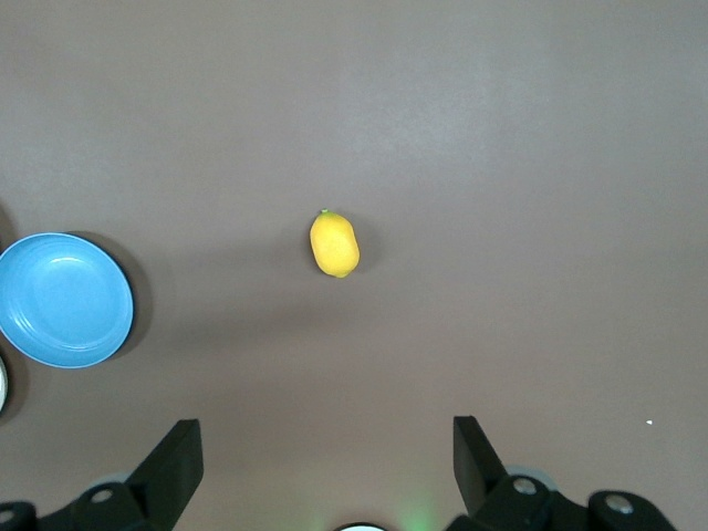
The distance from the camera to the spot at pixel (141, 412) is 660 mm.
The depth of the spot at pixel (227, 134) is 574 mm.
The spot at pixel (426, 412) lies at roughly 660 mm from the camera.
